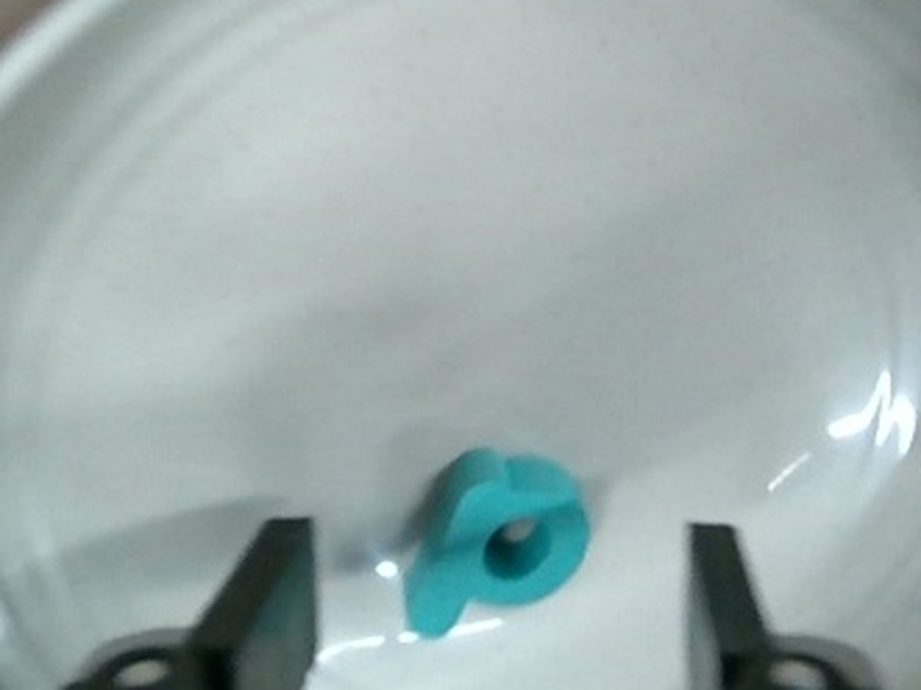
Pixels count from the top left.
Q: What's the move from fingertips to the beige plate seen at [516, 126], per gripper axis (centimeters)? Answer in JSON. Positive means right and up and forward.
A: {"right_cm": 0.2, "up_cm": 6.9, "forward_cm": -0.7}
